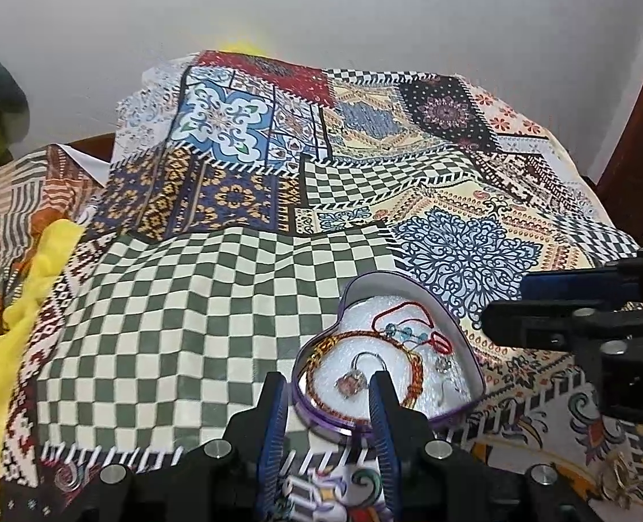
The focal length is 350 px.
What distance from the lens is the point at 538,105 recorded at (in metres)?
1.39

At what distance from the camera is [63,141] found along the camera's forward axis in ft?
3.71

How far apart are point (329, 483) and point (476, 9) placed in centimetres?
156.6

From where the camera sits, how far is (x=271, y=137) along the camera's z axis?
425 millimetres

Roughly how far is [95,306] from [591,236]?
0.46m

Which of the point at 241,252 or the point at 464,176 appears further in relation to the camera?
the point at 464,176

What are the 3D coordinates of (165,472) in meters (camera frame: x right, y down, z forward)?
(-0.038, 0.049, 0.067)

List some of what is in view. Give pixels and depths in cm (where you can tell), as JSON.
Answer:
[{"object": "yellow cloth", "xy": [2, 369]}, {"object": "pink stone", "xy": [355, 382], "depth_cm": 17.4}, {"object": "red-gold bangle", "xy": [418, 369]}, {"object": "heart-shaped purple tin", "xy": [324, 424], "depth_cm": 16.0}]

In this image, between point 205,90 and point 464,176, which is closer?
point 464,176

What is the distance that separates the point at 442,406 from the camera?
6.30 inches

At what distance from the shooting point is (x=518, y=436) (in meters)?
0.15

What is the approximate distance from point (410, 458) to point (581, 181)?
2.166 ft

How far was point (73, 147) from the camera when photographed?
0.64 meters

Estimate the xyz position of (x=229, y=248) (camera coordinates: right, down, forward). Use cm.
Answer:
(-7.0, -1.0, 26.2)

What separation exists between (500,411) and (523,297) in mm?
74

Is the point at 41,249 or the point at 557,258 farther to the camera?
the point at 41,249

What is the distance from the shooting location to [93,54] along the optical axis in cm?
93.6

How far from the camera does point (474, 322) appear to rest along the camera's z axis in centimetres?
22.6
